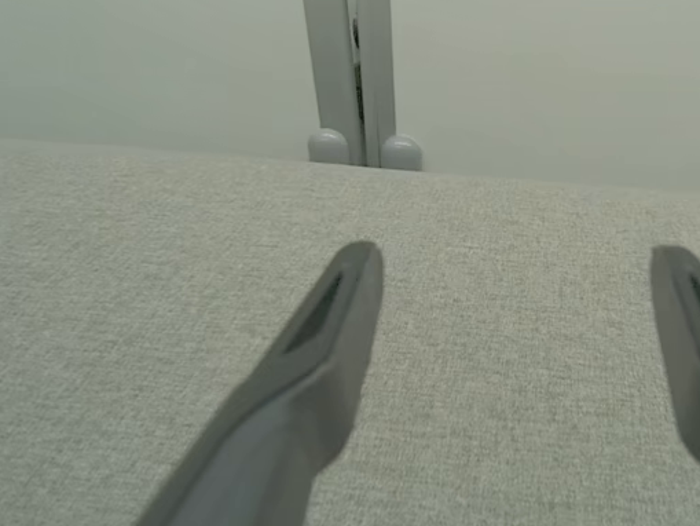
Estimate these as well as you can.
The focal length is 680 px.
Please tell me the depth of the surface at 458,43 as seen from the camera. Estimated at 23.4 inches.
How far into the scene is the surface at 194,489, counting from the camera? Estimated at 2.9 inches.
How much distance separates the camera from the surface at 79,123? Around 29.9 inches.
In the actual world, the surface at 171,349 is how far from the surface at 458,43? Close to 17.1 inches.
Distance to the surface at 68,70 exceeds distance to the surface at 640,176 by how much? Depth difference is 3.8 inches.
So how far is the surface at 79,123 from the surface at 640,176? 22.7 inches
